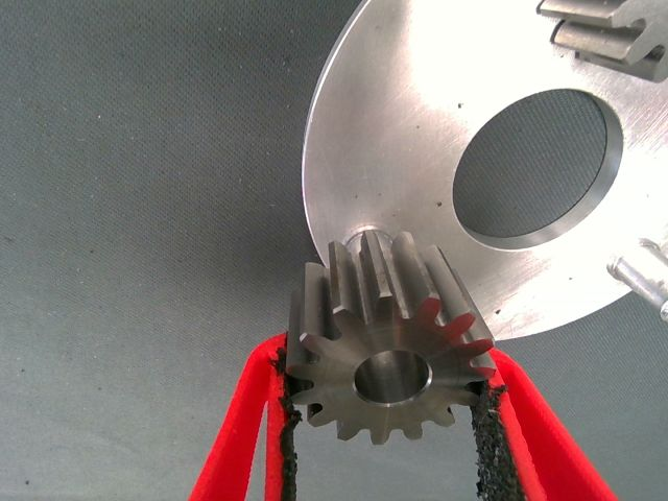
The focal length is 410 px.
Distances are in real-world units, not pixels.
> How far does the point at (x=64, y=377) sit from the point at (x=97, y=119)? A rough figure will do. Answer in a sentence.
The point at (x=64, y=377) lies at a distance from the point at (x=97, y=119) of about 11cm.
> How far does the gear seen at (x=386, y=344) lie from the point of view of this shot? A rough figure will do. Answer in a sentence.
The gear seen at (x=386, y=344) has a depth from the camera of 8cm.
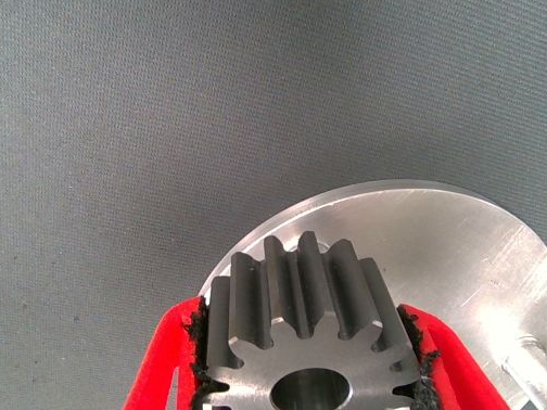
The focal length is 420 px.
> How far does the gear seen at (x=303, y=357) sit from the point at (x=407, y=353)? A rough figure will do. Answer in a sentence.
The gear seen at (x=303, y=357) lies at a distance from the point at (x=407, y=353) of about 2cm.
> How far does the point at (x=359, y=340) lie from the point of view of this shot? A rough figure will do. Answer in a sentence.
The point at (x=359, y=340) has a depth from the camera of 7cm.
